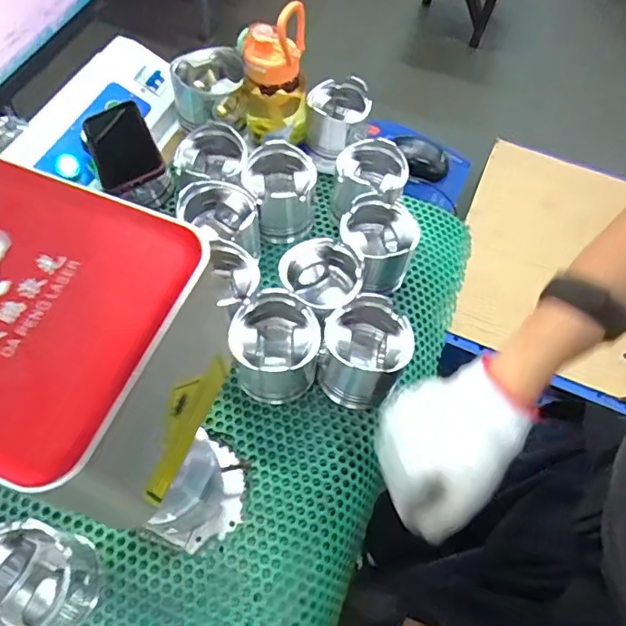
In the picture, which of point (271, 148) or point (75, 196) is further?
point (271, 148)

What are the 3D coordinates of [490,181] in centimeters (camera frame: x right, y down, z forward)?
(55.8, -41.3, 163.9)

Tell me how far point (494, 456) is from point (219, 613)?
29.3 centimetres

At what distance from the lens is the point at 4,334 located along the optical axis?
6.65 inches

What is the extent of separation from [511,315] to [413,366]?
3.759ft

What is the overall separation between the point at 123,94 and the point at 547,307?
2.274ft

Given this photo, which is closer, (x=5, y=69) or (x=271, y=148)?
(x=5, y=69)

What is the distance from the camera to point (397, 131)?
33.40 inches

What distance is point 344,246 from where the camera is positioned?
0.595 m

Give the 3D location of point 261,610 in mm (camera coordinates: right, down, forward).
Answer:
(-47, 274, 481)

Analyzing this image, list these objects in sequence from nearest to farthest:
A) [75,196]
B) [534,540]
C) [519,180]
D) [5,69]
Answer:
1. [75,196]
2. [534,540]
3. [5,69]
4. [519,180]

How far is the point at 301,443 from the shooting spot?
1.840 ft

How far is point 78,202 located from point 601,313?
0.371 meters

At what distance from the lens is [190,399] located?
217 millimetres

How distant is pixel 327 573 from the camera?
0.509m

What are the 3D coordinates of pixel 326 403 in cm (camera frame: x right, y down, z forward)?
(1.5, 10.1, 58.4)

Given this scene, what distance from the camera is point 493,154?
166.2 centimetres

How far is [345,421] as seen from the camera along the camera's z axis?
22.66 inches

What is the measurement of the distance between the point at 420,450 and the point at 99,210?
30.0 cm

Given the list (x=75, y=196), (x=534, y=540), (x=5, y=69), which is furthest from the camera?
(x=5, y=69)

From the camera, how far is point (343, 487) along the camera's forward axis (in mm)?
545

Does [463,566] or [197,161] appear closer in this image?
[463,566]

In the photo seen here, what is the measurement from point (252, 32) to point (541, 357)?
1.809 feet
